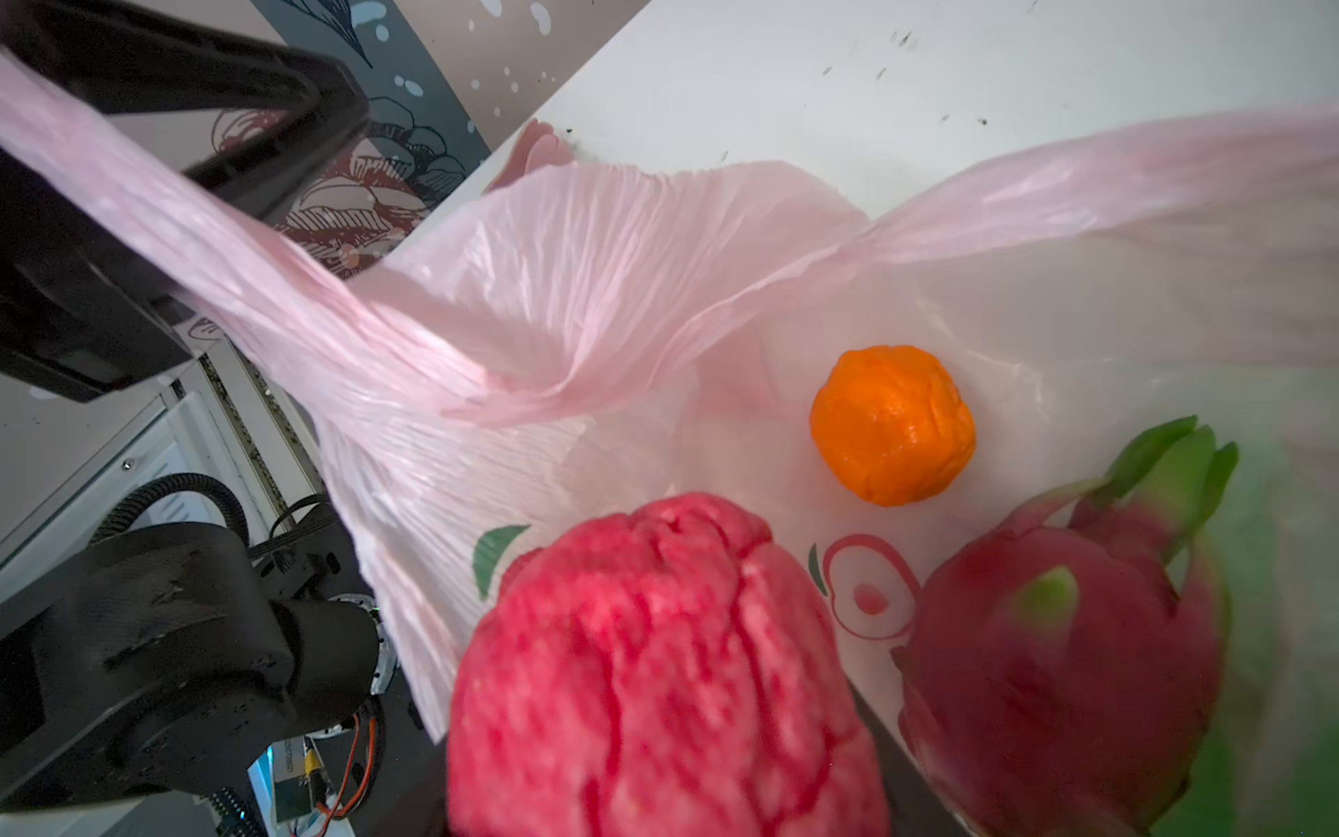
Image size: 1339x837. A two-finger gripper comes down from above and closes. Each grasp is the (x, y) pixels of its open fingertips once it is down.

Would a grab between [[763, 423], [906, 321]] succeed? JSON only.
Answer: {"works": false, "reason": "slips"}

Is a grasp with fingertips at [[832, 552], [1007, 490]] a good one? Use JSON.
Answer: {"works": false, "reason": "slips"}

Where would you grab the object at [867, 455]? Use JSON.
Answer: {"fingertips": [[801, 384], [982, 485]]}

